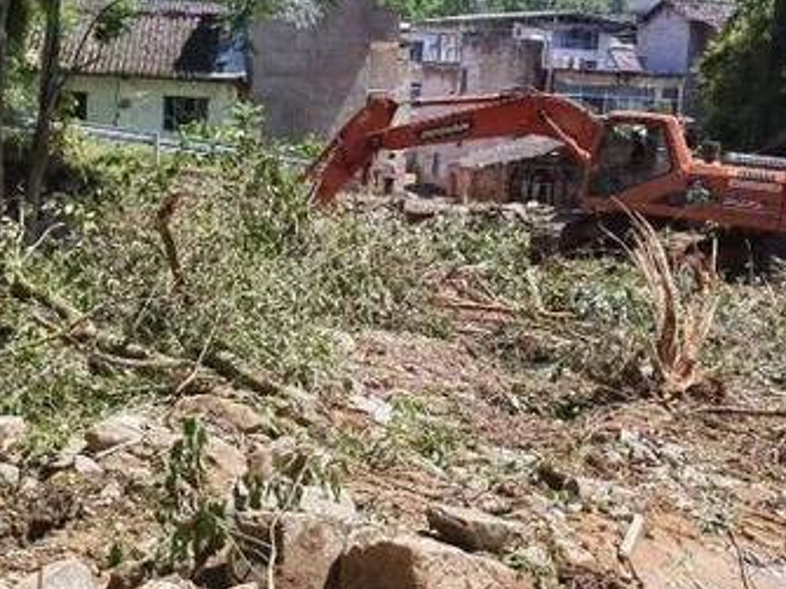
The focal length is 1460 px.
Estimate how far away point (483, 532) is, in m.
4.828
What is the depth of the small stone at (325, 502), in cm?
495.9
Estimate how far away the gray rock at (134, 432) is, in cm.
587.5
